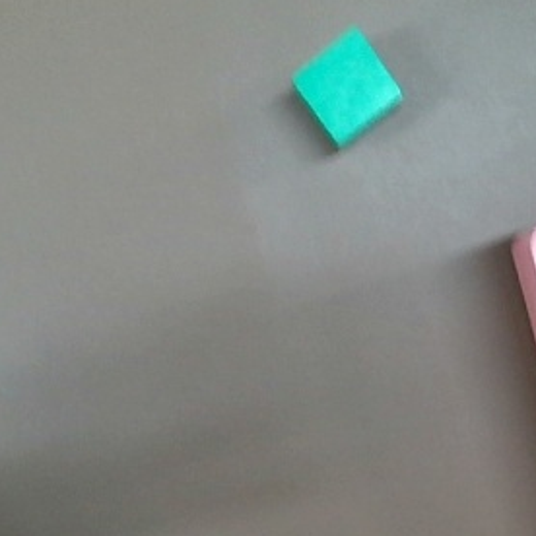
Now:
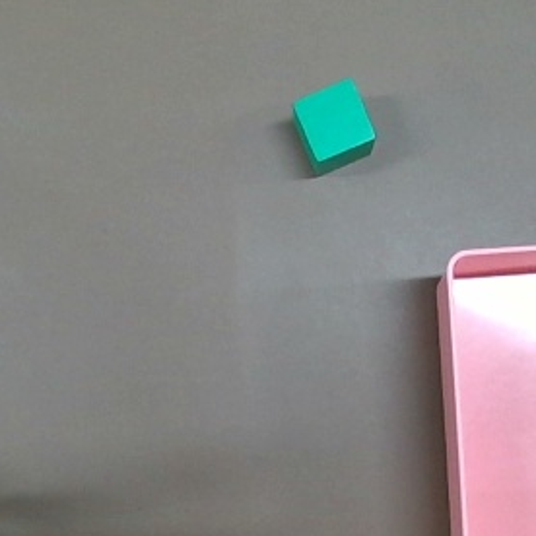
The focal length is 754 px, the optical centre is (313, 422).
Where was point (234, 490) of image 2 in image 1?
[329, 529]
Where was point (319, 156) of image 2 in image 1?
[337, 134]
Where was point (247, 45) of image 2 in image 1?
[216, 12]
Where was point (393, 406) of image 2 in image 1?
[488, 399]
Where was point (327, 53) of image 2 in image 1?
out of view
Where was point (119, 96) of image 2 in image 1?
[84, 118]
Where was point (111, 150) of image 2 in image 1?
[93, 185]
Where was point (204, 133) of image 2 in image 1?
[193, 135]
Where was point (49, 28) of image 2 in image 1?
out of view
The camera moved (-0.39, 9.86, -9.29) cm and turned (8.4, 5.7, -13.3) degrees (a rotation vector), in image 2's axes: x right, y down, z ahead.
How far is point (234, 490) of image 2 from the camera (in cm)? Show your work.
In image 1: (329, 529)
Lens distortion: small
Without the rotation = (329, 529) rotated by (-8.4, -5.7, 13.3) degrees = (215, 637)
Disparity in y = 637 - 490 = 147 px
Pixels from centre = 637 - 422 = 215 px
Depth = (focal length * move down - pixels from centre * move ahead) / disparity = (754 * 9.86 - 215 * (-9.29)) / 147 = (7434.44 - (-1997.35)) / 147 = 9431.79 / 147 = 64.2 cm
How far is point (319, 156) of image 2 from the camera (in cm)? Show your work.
In image 1: (337, 134)
Lens distortion: small
Without the rotation = (337, 134) rotated by (-8.4, -5.7, 13.3) degrees = (313, 258)
Disparity in y = 258 - 156 = 102 px
Pixels from centre = 258 - 422 = -164 px
Depth = (focal length * move down - pixels from centre * move ahead) / disparity = (754 * 9.86 - (-164) * (-9.29)) / 102 = (7434.44 - 1523.56) / 102 = 5910.88 / 102 = 57.9 cm
